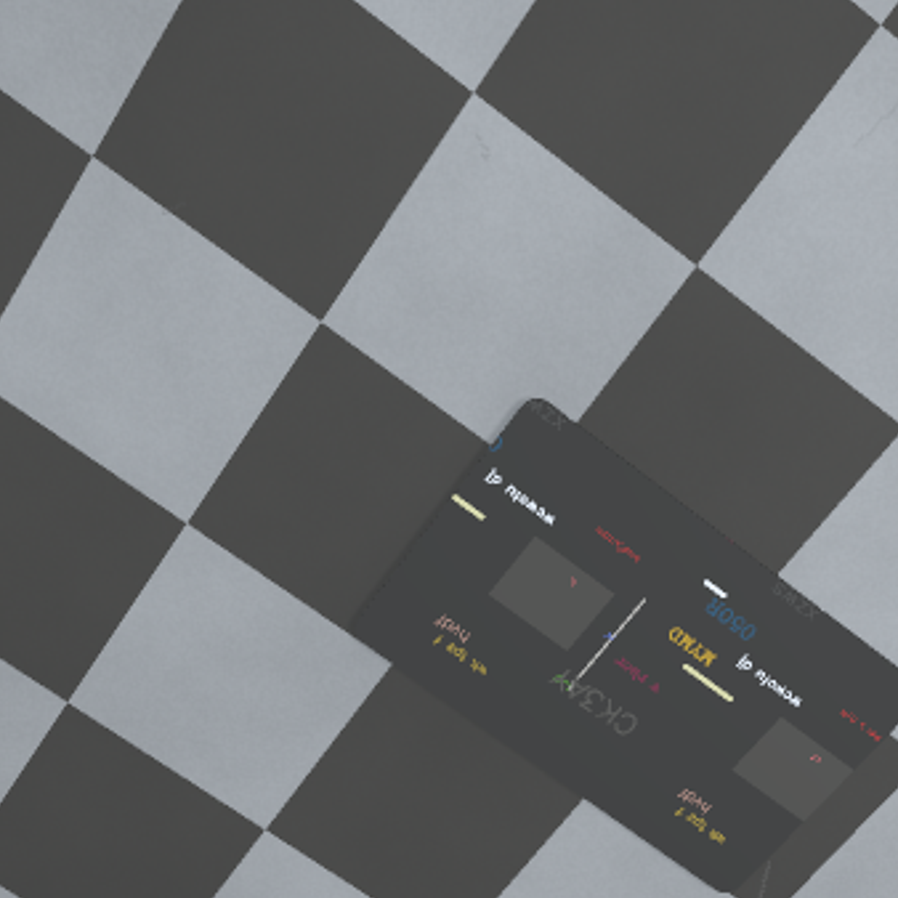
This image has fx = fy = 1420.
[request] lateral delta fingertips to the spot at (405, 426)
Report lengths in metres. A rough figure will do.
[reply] 0.03 to the left
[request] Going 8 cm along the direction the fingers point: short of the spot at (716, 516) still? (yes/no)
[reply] yes
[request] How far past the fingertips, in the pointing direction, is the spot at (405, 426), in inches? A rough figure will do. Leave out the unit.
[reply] 5
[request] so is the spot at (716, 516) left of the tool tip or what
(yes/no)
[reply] no
